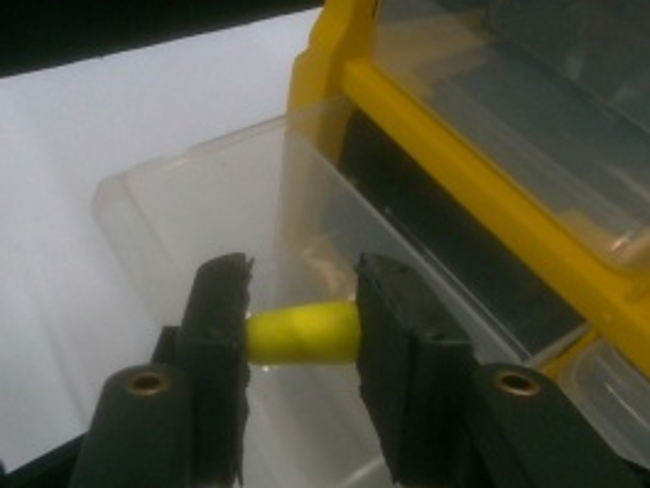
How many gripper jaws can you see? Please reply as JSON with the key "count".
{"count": 2}

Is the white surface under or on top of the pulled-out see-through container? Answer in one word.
Under

Could you estimate how much farther pixel (x=278, y=209) is from the camera than pixel (x=626, y=104)? Roughly is fine.
8 centimetres

Pick the farther one: the small yellow cylinder at (x=300, y=332) or pixel (x=168, y=285).
pixel (x=168, y=285)

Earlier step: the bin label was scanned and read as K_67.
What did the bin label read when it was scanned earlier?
The bin label read K_67.

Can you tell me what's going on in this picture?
A dark two-jawed gripper is holding a small yellow cylinder above an open clear plastic drawer that belongs to a yellow-framed unit.

